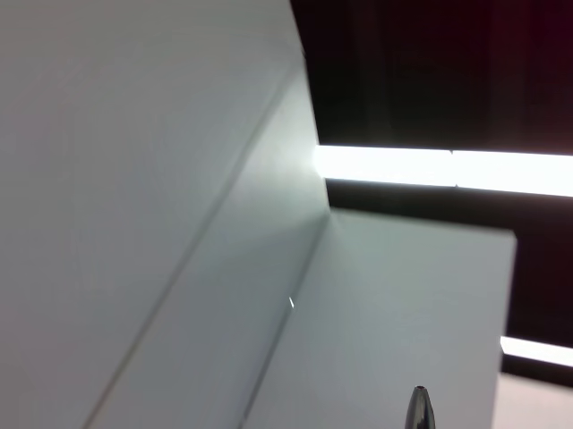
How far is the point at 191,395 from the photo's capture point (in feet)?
2.531

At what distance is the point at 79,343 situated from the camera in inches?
21.80

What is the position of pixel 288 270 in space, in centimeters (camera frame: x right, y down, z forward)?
(1.7, 10.7, 108.0)

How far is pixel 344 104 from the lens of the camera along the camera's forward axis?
336.0 cm

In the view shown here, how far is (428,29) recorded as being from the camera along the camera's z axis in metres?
2.772

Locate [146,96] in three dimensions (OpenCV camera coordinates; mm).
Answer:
(-150, -134, 612)

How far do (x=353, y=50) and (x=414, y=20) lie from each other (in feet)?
1.290

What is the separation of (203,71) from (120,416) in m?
0.435

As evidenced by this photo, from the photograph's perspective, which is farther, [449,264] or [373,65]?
[373,65]

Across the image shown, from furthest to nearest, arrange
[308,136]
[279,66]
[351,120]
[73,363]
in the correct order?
[351,120], [308,136], [279,66], [73,363]

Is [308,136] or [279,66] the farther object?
[308,136]

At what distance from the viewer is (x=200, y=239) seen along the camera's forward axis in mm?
746

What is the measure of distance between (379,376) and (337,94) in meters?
2.606

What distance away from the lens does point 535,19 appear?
2.480m

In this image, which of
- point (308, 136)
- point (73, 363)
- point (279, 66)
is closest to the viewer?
point (73, 363)

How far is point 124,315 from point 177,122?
239mm

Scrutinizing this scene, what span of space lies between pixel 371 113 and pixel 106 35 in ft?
9.541

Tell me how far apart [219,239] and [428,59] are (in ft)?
7.981

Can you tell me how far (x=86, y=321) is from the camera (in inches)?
22.05

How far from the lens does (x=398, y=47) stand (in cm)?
291.7

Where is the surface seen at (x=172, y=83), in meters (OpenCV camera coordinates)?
(-0.129, -0.159, 0.654)

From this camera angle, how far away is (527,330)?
3.847 m
